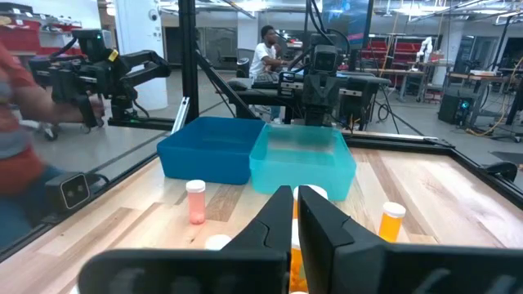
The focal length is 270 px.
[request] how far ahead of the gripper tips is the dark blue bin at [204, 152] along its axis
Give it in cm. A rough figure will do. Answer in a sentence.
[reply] Depth-wise, along the approach, the dark blue bin at [204, 152] lies in front of the fingers by 35 cm.
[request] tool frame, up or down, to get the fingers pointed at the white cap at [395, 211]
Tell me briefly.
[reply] Shift down.
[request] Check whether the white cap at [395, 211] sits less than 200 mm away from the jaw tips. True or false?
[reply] False
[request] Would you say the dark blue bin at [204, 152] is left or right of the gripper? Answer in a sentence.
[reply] To bring the tool in line with the dark blue bin at [204, 152], nudge it left.
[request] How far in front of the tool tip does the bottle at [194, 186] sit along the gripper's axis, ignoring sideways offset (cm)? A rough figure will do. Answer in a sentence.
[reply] For the fingertips to be even with the bottle at [194, 186], the arm must advance 24 cm.
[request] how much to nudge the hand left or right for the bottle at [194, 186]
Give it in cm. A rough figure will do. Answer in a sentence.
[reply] The lateral move that lines the hand up with the bottle at [194, 186] is 11 cm left.
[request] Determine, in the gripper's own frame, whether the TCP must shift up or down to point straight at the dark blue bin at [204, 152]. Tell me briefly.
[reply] The gripper should go down.
